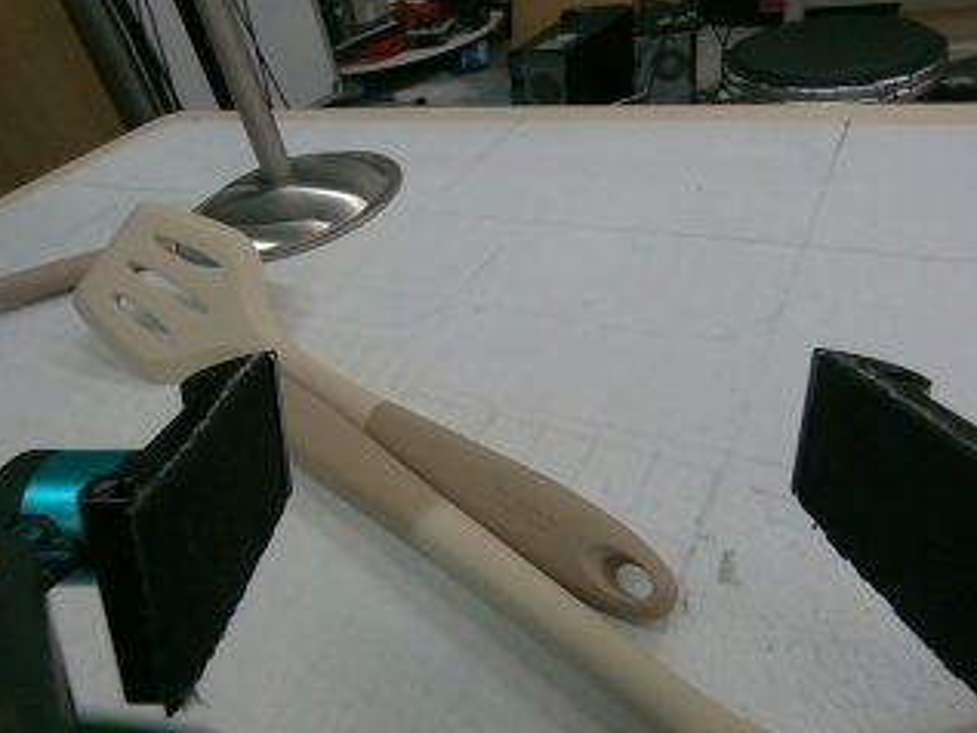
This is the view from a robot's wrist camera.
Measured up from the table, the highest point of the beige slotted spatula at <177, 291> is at 4.6 centimeters.
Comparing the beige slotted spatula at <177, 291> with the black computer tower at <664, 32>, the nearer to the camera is the beige slotted spatula.
